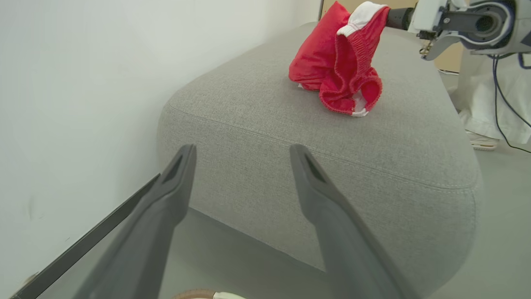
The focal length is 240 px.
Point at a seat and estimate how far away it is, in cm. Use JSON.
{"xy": [325, 154], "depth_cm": 31.8}
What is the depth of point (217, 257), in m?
0.508
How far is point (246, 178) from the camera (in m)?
0.364
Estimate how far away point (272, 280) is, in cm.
47.0
